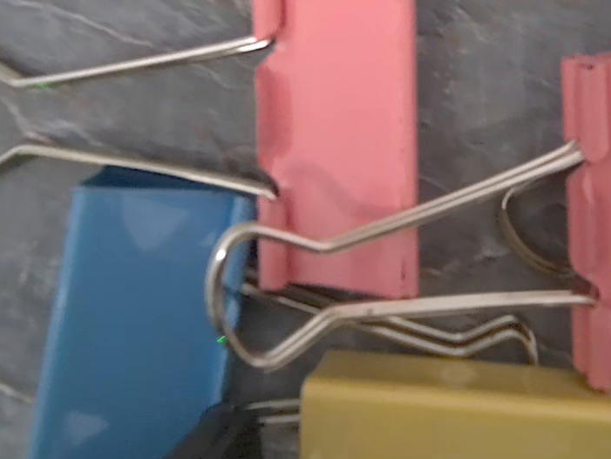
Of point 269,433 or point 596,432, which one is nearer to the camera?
point 596,432

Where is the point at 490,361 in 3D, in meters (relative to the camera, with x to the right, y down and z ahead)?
(0.035, 0.023, 0.112)

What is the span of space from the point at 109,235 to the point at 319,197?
3.2 centimetres

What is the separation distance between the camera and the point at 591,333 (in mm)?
93

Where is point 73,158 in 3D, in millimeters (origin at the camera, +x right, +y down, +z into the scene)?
(-37, -13, 113)

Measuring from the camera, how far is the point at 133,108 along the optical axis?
0.362ft

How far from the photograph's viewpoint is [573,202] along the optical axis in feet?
0.294

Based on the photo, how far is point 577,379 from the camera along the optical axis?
99 millimetres

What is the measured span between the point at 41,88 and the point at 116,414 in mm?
51

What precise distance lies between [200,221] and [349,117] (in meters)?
0.028

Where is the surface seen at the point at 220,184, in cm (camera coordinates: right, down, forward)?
(-1.3, -0.8, 10.5)

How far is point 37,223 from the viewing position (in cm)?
11.7

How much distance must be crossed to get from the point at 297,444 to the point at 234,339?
0.083 ft

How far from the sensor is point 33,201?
0.382 ft

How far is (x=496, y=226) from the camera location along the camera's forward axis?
106 millimetres

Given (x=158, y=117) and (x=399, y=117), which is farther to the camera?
(x=158, y=117)

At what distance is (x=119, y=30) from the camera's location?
108 mm

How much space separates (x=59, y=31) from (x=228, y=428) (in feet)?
0.220

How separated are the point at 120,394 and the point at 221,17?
5.8 cm

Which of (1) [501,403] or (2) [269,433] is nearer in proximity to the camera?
(1) [501,403]

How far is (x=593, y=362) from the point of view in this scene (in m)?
0.094
